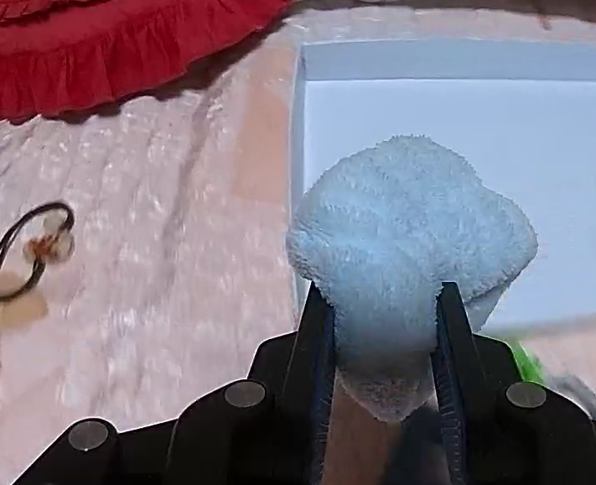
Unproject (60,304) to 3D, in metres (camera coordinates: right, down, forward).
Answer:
(-0.139, 0.039, 0.279)

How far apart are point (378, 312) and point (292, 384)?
0.030 m

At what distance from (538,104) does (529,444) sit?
0.327 meters

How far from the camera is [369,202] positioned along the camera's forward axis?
11.7 cm

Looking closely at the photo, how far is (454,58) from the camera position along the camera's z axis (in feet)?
1.117

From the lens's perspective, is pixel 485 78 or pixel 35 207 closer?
pixel 35 207

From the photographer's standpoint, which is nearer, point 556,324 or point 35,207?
point 556,324

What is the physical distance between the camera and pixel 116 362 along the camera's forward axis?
26.0 cm

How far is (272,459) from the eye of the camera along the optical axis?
74mm

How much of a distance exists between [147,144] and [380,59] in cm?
17.2

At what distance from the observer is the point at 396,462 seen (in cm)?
22.5

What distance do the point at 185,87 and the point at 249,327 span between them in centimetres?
19.2

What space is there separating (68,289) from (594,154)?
1.143 feet

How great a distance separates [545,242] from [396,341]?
207 millimetres

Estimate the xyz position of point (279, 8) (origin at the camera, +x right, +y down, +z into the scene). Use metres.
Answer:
(-0.017, -0.170, 0.354)

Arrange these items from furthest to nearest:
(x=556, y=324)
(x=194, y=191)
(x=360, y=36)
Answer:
(x=360, y=36)
(x=194, y=191)
(x=556, y=324)

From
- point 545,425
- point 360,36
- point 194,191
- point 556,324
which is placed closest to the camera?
point 545,425

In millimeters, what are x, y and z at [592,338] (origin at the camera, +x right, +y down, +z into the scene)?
(156, 57, 245)

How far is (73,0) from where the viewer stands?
31.6cm

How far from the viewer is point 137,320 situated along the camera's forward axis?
0.272 metres

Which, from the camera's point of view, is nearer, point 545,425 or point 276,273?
point 545,425

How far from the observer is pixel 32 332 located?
0.270 m

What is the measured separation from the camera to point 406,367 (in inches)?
4.45
